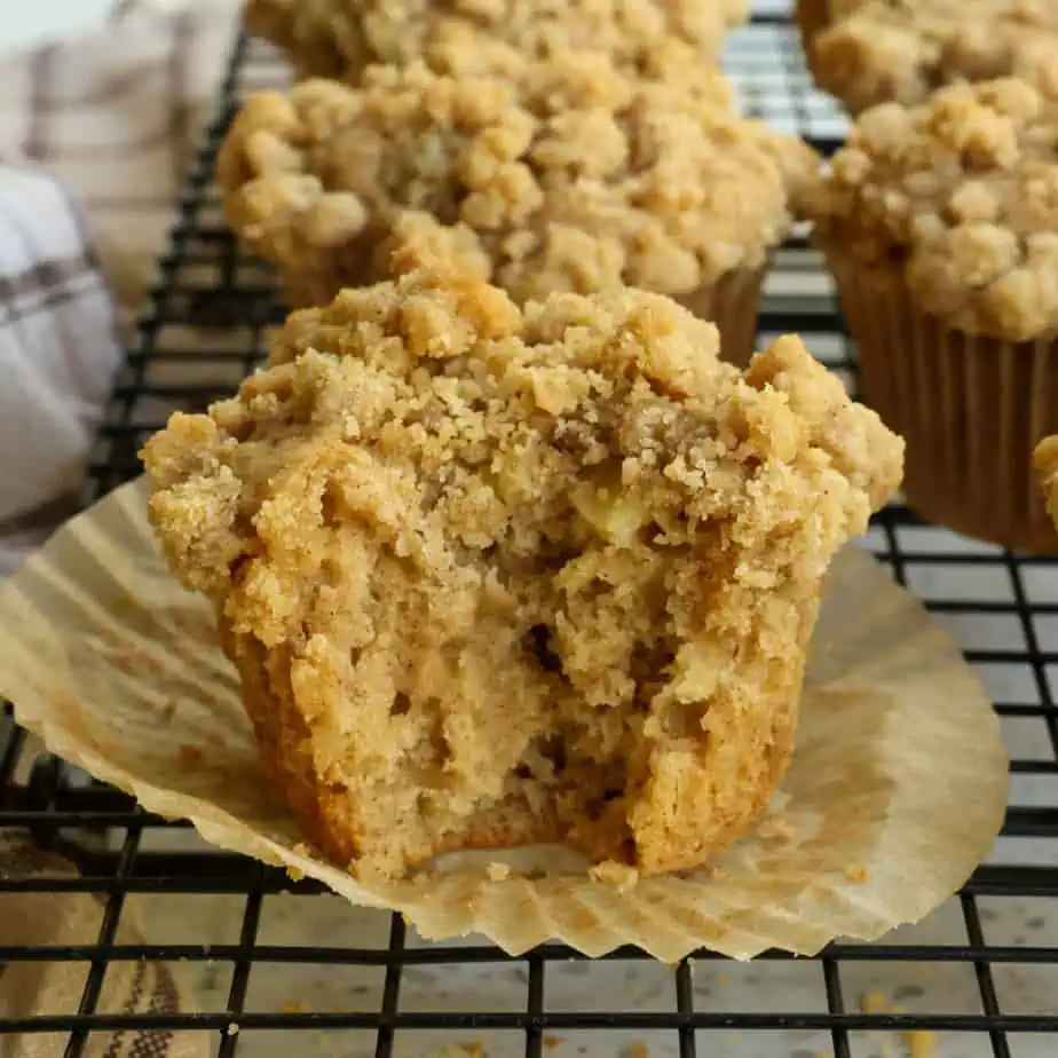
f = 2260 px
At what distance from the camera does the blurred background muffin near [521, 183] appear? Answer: around 28.5 cm
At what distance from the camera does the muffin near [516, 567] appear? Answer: around 25.0 cm
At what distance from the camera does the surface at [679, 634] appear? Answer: around 24.6 cm
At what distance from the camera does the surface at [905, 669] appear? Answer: around 27.4 cm
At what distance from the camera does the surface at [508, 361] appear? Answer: around 24.5 cm
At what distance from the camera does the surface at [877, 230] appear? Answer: around 29.4 cm
